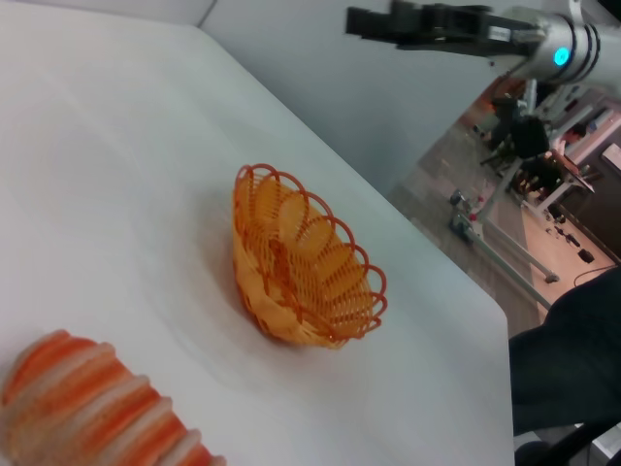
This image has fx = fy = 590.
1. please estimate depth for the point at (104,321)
roughly 30.4 cm
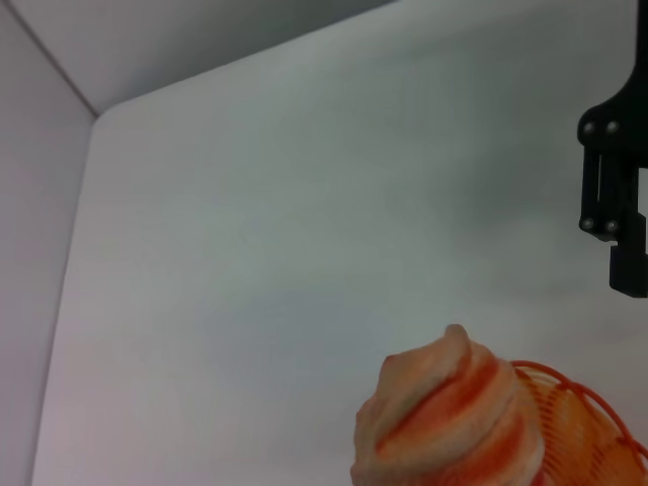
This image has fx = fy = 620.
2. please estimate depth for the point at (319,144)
roughly 50.7 cm
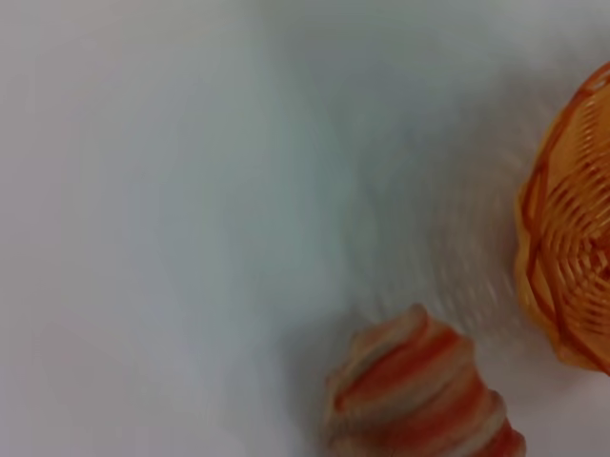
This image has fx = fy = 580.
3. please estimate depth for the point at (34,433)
roughly 17.4 cm
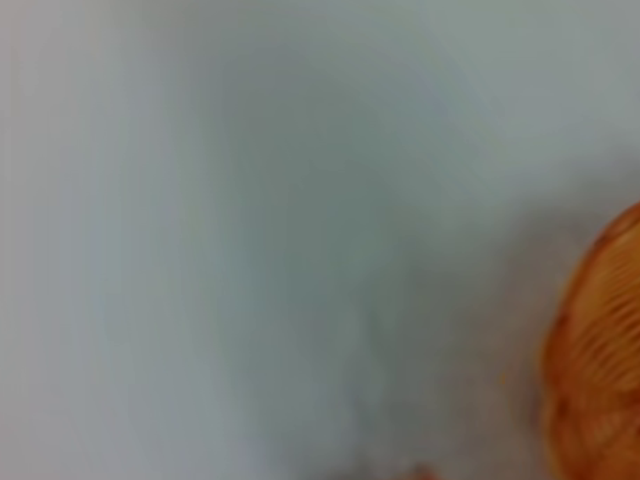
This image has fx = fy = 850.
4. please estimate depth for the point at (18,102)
roughly 27.0 cm
